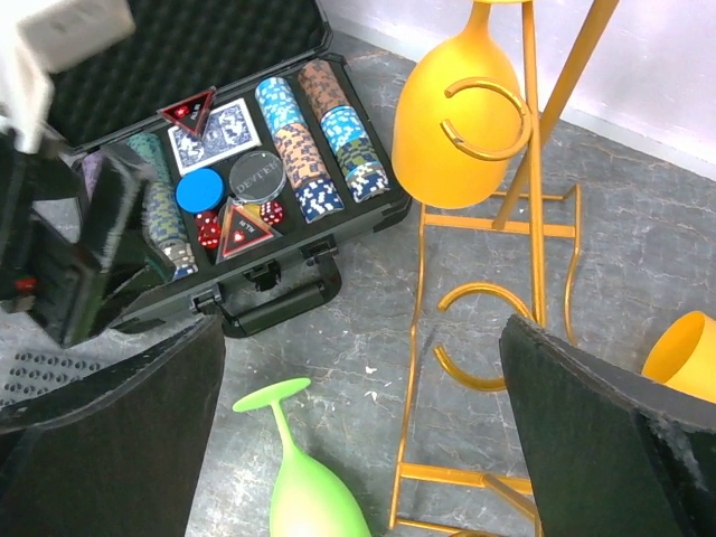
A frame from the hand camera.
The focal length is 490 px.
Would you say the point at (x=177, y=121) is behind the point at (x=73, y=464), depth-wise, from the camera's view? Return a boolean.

True

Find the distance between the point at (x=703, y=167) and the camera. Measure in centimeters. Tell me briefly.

Maybe 50.9 centimeters.

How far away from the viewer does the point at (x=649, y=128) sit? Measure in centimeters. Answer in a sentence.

It's roughly 52.5 centimeters from the lens.

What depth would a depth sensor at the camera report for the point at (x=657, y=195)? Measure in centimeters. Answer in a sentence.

I'd say 50.4 centimeters.

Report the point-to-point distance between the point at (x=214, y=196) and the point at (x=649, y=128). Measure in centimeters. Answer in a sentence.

It's about 47.7 centimeters.

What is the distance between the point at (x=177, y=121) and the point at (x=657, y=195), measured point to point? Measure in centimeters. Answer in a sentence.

I'd say 52.1 centimeters.

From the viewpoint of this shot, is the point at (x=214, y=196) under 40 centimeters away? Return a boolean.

False

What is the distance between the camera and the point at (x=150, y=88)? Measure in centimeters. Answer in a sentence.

The point at (x=150, y=88) sits about 54.6 centimeters away.

